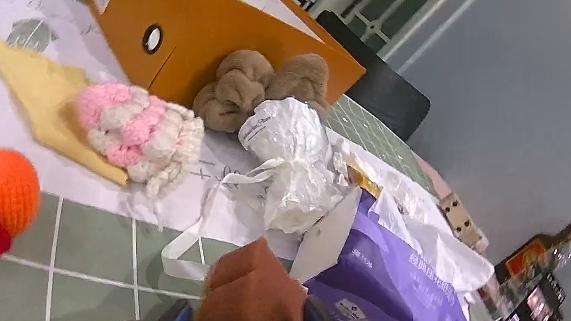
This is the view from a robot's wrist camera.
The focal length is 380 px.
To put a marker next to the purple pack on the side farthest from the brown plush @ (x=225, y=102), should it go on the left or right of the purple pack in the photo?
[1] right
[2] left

1

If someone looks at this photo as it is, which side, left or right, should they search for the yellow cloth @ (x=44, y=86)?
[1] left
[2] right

1

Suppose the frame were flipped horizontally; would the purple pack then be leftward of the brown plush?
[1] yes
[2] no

1

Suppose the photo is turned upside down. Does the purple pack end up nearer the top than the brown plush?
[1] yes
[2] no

1

